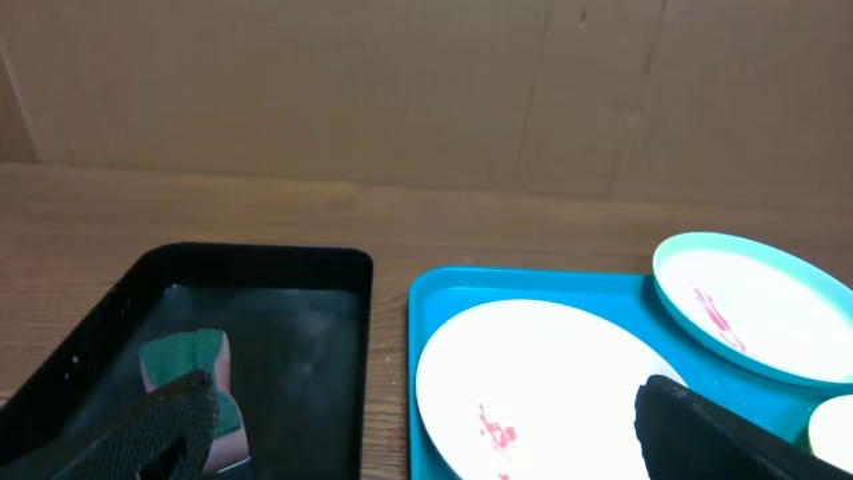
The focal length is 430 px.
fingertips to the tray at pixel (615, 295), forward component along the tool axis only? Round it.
It's 28 cm.

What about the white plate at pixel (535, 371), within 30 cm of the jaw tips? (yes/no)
Yes.

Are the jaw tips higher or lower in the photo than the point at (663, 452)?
In the photo, the jaw tips appear higher than the point at (663, 452).

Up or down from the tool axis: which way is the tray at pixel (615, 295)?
To aim directly at the tray at pixel (615, 295), the end effector must shift, in its own frame, down.

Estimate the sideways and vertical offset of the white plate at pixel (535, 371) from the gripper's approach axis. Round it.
The gripper should go 8 cm to the right and 16 cm down.

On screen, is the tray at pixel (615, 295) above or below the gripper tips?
In the picture, the tray at pixel (615, 295) is above the gripper tips.

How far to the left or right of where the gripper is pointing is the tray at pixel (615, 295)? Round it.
18 cm to the right or so.

